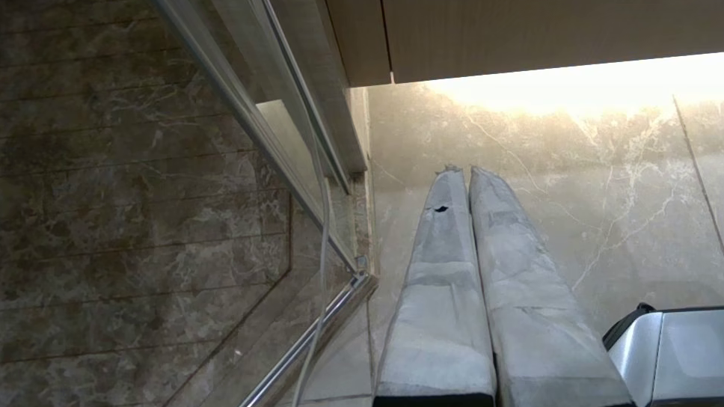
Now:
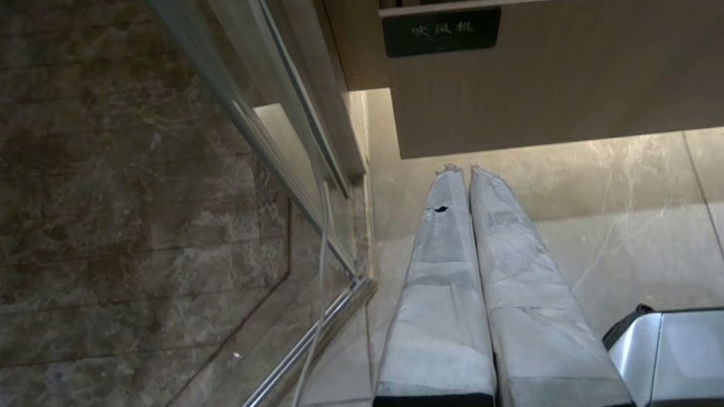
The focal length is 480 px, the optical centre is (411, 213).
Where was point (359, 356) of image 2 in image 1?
[360, 352]
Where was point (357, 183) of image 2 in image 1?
[358, 180]
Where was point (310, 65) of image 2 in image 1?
[310, 61]
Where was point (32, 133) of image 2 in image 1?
[34, 130]
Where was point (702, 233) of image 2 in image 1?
[703, 229]
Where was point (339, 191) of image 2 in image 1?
[341, 187]
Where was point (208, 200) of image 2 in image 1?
[209, 196]
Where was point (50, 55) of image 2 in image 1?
[51, 52]
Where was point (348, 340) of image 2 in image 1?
[349, 336]
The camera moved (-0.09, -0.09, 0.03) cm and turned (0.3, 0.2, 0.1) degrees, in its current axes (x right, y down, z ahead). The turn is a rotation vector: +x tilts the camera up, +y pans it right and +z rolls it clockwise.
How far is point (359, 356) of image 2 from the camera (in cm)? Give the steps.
Match in image 1: (360, 352)
Lens distortion: small
Without the rotation = (360, 352) rotated by (-0.3, -0.2, -0.1) degrees = (358, 355)
Parallax in x = 358 − 359 = -1 px, too small to triangulate
Depth ≈ 68.1 cm
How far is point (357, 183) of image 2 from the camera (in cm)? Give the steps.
Match in image 1: (358, 180)
Lens distortion: small
Without the rotation = (358, 180) rotated by (-0.3, -0.2, -0.1) degrees = (356, 183)
Parallax in x = 356 − 357 = -1 px, too small to triangulate
Depth ≈ 74.0 cm
